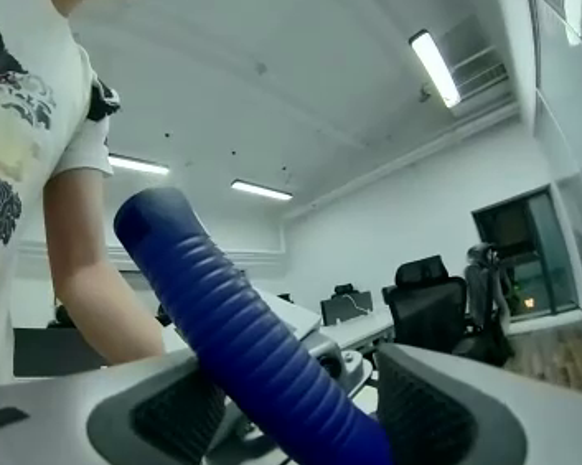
the spot at (160, 10) depth (m): 1.8
d(the spot at (124, 108), the spot at (350, 248)) (m): 4.4
distance from camera to the spot at (328, 295) (m): 5.1
the spot at (314, 211) depth (from camera) (m): 5.5
